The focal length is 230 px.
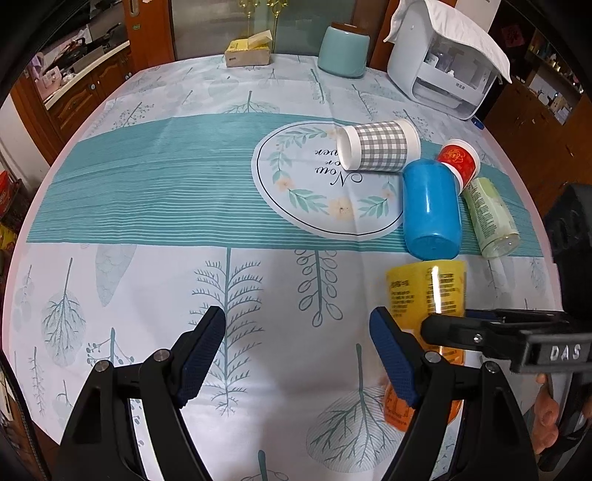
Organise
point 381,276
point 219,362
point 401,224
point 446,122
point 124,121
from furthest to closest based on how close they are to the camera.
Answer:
point 446,122 → point 124,121 → point 401,224 → point 381,276 → point 219,362

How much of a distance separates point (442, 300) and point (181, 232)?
228 mm

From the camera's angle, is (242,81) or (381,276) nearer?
(381,276)

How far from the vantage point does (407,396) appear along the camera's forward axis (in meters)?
0.062

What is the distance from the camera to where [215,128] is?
0.274 m

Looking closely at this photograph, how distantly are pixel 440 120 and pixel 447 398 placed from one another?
0.581 m

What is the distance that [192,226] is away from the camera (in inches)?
8.16

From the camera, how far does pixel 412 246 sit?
203 millimetres

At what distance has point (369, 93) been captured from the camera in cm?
38.4

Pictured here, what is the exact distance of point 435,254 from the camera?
20.2 cm

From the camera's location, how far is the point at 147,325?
16.3 cm

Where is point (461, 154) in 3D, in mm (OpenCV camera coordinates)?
(230, -133, 229)

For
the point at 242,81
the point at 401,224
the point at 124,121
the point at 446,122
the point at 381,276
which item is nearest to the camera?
the point at 381,276

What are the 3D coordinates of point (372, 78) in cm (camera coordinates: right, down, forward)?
(20.2, -44.5, 43.7)

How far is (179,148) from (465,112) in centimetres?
70.0

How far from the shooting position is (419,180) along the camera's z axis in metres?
0.205

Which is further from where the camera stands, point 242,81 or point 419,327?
point 242,81

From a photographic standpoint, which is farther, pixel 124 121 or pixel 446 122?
pixel 446 122

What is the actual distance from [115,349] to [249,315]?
0.137 m

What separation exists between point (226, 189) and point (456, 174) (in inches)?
11.02

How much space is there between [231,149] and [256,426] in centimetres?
29.5

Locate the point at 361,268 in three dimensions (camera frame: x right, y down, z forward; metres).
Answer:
(0.063, 0.016, 0.209)

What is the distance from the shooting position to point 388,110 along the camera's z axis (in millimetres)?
360
